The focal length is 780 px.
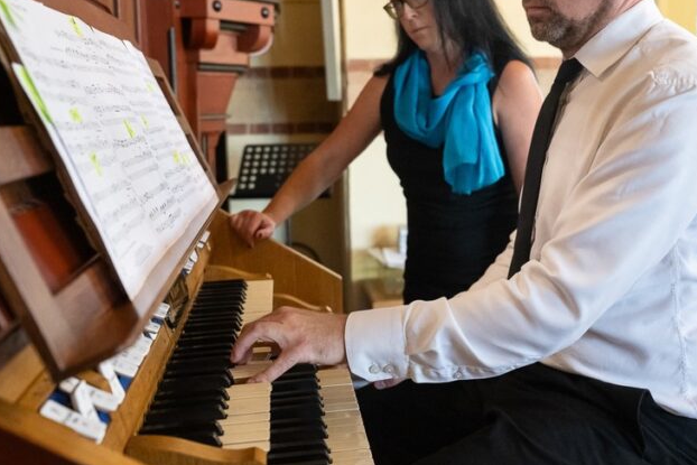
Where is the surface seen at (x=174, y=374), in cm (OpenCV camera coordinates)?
(-28, 23, 130)

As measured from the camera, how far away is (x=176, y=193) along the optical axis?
1382 mm

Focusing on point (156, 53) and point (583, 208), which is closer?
point (583, 208)

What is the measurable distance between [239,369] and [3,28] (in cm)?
68

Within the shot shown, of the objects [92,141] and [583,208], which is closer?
[92,141]

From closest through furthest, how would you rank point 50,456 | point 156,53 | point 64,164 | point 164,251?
point 50,456, point 64,164, point 164,251, point 156,53

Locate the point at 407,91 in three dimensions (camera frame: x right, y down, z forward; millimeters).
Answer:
(183, -439, 2381)

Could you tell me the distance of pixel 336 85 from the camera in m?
4.81

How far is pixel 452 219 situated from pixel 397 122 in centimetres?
36

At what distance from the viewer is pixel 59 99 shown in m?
0.93

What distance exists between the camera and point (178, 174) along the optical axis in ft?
4.89

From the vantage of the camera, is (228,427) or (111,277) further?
(228,427)

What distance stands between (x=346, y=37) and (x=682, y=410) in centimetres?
371

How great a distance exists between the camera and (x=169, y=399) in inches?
46.5

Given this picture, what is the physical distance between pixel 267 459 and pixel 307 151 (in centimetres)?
375

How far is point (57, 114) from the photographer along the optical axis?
2.91 ft

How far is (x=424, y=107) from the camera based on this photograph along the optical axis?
2318mm

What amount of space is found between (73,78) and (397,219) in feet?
12.5

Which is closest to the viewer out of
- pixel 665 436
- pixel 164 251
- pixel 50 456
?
pixel 50 456

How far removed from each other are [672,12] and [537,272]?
5.33 meters

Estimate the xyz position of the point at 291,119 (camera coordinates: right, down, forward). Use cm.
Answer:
(-38, -78, 534)

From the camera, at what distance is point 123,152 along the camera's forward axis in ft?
3.61

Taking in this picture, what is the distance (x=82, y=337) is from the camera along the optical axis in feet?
2.55
